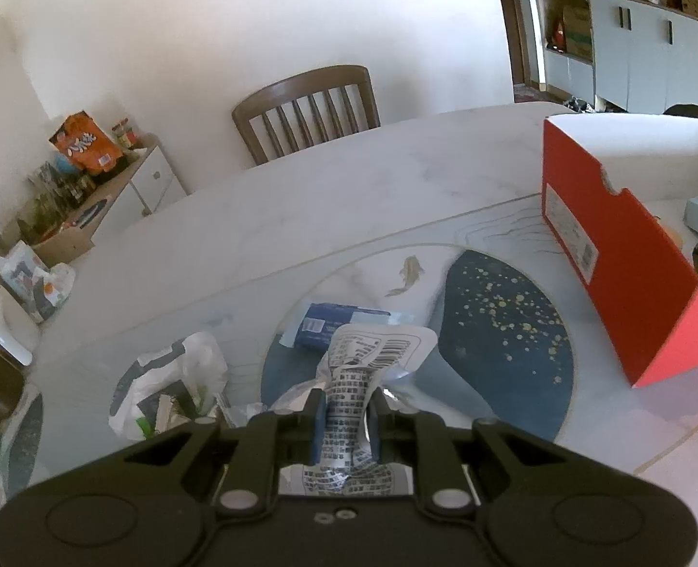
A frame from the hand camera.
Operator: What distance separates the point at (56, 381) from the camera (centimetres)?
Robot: Approximately 36.8 centimetres.
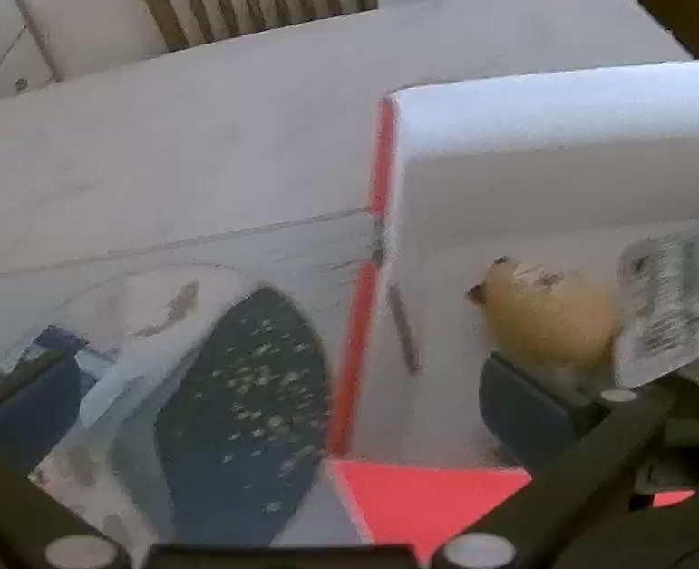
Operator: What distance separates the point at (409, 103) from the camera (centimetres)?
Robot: Approximately 34.7 centimetres.
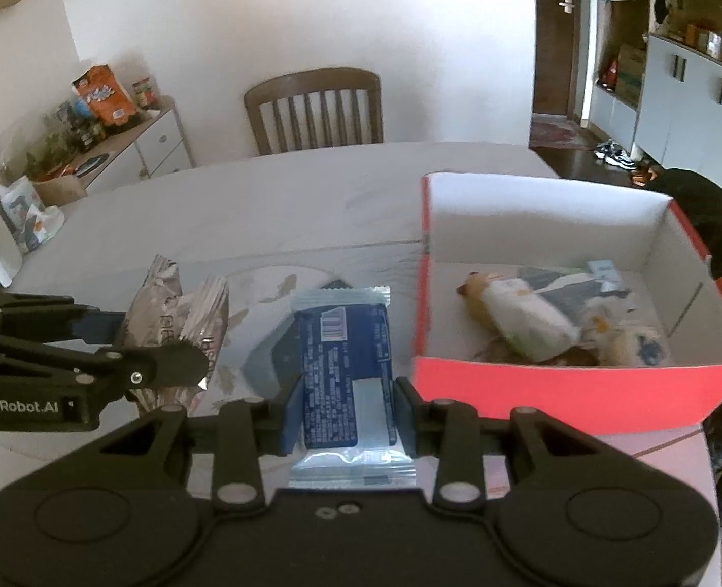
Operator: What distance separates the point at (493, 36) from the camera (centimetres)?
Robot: Approximately 99.3 centimetres.
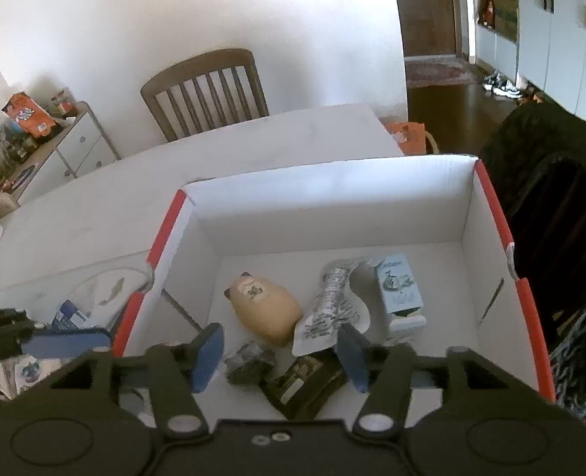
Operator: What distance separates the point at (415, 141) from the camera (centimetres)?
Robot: Approximately 115.6 centimetres.
